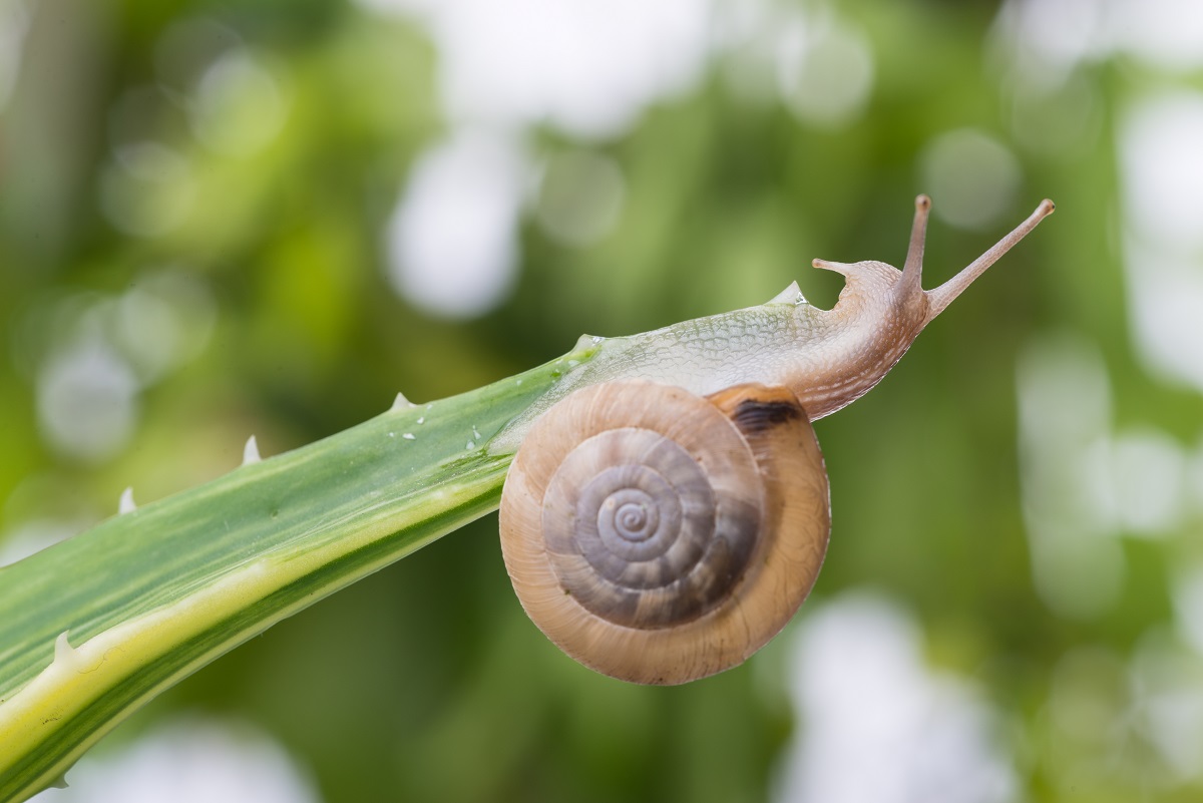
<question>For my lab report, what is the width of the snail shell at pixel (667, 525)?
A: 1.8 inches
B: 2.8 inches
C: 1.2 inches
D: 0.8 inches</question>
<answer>D</answer>
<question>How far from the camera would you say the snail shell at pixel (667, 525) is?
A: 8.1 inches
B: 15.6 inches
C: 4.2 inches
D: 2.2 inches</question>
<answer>C</answer>
